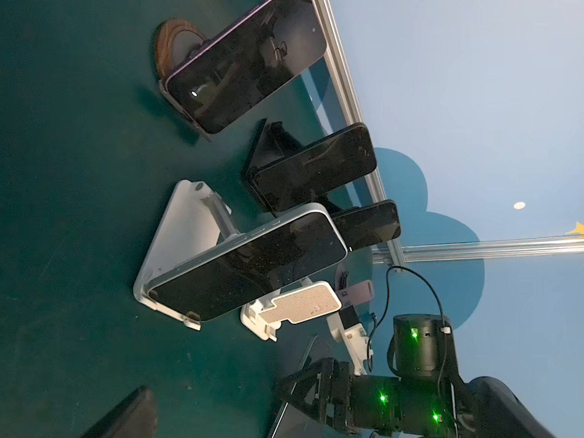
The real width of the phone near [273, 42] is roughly 6.5 centimetres.
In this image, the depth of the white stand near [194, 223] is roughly 28.8 centimetres.
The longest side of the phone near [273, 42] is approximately 14.3 centimetres.
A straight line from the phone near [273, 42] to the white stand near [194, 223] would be 16.4 centimetres long.
